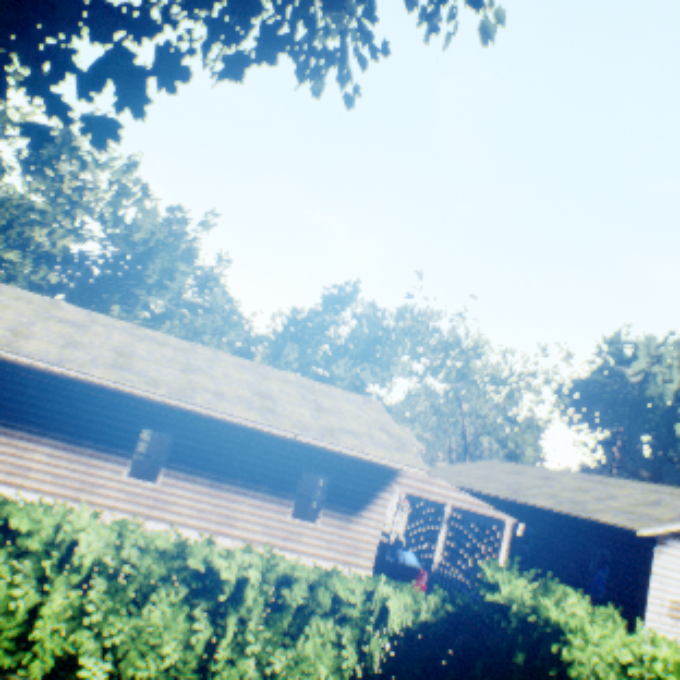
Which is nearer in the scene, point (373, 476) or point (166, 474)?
point (166, 474)

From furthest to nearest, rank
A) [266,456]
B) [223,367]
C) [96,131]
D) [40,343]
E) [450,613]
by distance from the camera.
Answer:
[223,367] > [266,456] > [40,343] > [450,613] > [96,131]

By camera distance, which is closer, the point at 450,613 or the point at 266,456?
the point at 450,613

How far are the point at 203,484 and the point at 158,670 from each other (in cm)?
978

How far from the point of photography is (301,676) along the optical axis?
38.3ft

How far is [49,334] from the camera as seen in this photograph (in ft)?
71.6

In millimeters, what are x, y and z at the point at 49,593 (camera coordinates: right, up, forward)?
(-4114, -3545, 10960)

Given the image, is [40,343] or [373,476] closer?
[40,343]

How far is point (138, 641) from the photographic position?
1120 cm

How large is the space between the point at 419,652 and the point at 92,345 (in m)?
14.3

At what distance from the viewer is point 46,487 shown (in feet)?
67.6

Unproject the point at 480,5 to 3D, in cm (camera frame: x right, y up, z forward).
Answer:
(185, 441, 856)

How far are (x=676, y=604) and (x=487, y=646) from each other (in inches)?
550

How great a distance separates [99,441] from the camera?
21.1m

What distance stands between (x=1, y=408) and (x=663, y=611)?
2119 cm

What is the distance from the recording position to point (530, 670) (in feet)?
32.9

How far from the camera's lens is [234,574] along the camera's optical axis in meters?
11.4

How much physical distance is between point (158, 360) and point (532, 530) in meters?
17.1

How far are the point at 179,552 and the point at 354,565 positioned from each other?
1245 centimetres

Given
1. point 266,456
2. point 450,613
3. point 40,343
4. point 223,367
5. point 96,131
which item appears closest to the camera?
point 96,131

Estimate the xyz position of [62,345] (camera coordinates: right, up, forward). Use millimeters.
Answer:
(-8003, 3, 21279)

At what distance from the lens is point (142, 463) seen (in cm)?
3098

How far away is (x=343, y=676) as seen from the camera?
40.5 feet
